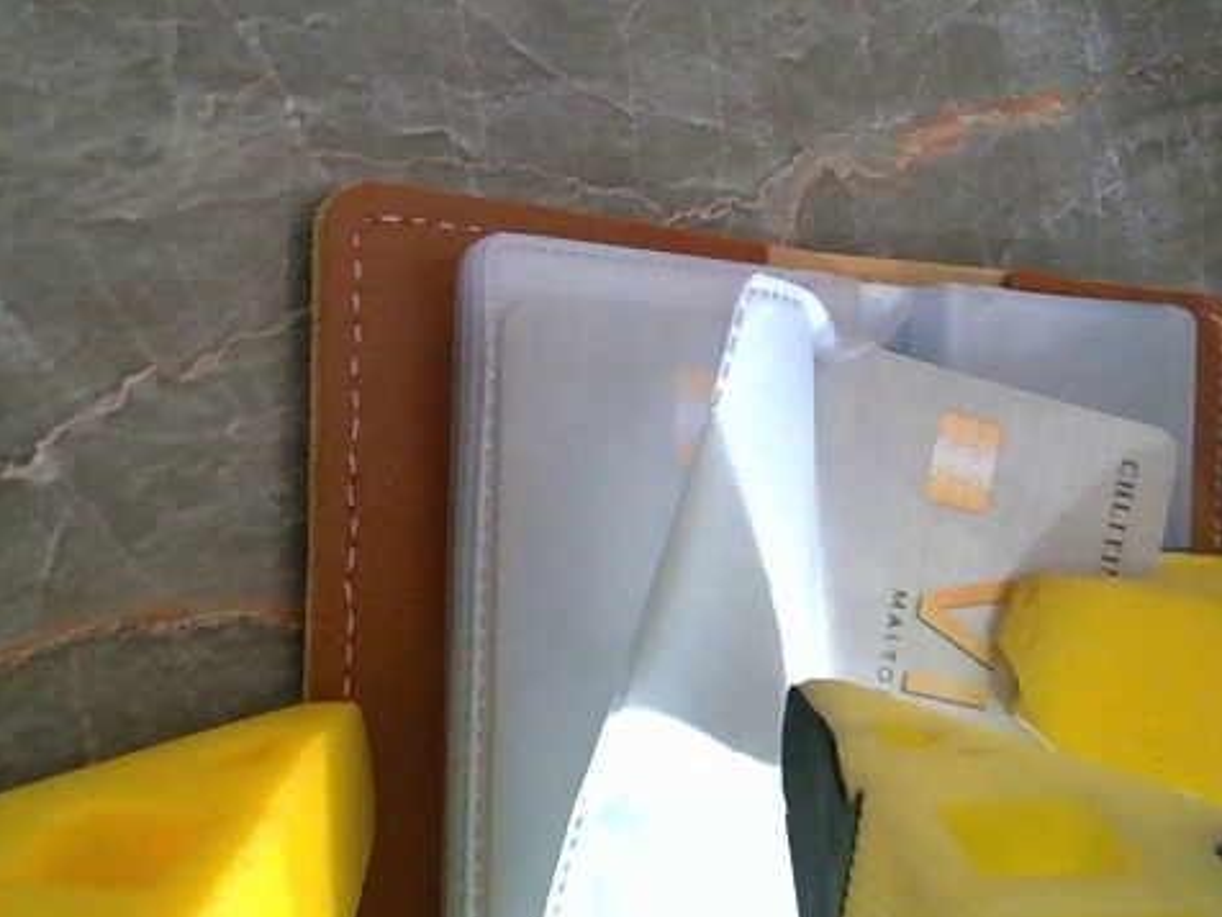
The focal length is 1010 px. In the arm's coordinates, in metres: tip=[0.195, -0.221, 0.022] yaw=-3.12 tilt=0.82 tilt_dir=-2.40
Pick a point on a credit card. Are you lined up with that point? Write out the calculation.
Credit card: pixel (994, 517)
Where the gripper would land if it went straight down: (560, 735)
Error right in the image ≈ 0.055 m
Error up in the image ≈ 0.018 m
Image right, in the arm's axes = (cos(yaw), sin(yaw)) = (cos(-3.12), sin(-3.12)) = (-1.000, -0.022)
Image up, in the arm's axes = (-sin(yaw), cos(yaw)) = (0.022, -1.000)
Move = error right × image right + error up × image up = 0.055 × (-1.000, -0.022) + 0.018 × (0.022, -1.000) = (-0.055, -0.019) m
Goal = tip + move = (0.195, -0.221) + (-0.055, -0.019) = (0.140, -0.240) m
Distance to move = √((-0.055)² + (-0.019)²) = 0.058 m
Lined up (within 0.02 m)? 0.058 ≥ 0.02, so no
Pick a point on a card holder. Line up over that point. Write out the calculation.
Card holder: pixel (381, 440)
Where the gripper would land if it went straight down: (560, 735)
Error right in the image ≈ -0.012 m
Error up in the image ≈ 0.028 m
Image right, in the arm's axes = (cos(yaw), sin(yaw)) = (cos(-3.12), sin(-3.12)) = (-1.000, -0.022)
Image up, in the arm's axes = (-sin(yaw), cos(yaw)) = (0.022, -1.000)
Move = error right × image right + error up × image up = -0.012 × (-1.000, -0.022) + 0.028 × (0.022, -1.000) = (0.013, -0.028) m
Goal = tip + move = (0.195, -0.221) + (0.013, -0.028) = (0.208, -0.249) m
Distance to move = √(0.013² + (-0.028)²) = 0.031 m
Lined up before the move (within 0.02 m)? 0.031 ≥ 0.02, so no
